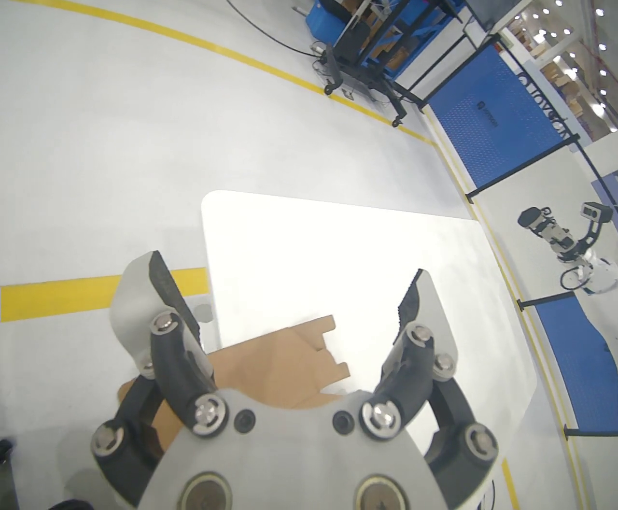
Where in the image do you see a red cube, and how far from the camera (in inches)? Not in this picture
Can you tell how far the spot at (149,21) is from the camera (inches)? 46.5
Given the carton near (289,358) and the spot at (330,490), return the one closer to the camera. spot at (330,490)
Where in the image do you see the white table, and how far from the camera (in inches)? (338,233), 15.1 in
